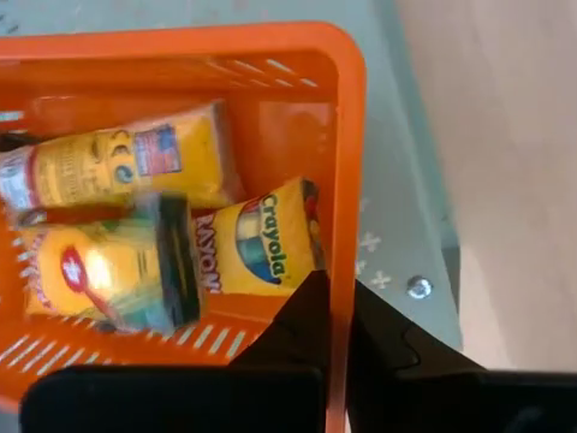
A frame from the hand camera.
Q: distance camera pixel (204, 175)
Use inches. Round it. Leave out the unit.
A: 6
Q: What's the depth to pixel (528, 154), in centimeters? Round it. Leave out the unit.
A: 26
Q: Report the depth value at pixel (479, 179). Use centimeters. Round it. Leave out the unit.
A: 27
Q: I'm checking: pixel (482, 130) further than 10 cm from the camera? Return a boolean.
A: True
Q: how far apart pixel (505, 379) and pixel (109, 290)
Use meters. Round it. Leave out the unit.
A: 0.14
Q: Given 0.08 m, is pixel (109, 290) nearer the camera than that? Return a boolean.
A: False
